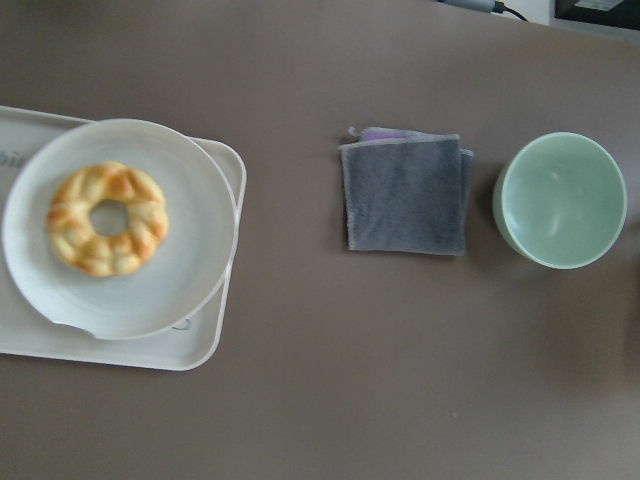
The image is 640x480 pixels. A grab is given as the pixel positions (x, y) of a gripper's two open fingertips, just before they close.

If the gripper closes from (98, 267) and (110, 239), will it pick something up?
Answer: No

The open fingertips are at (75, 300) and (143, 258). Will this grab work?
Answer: No

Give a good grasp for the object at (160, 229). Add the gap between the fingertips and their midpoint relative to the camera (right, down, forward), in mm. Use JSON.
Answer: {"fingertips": [[95, 285], [113, 221]], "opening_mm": 62, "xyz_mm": [-202, 14, 431]}

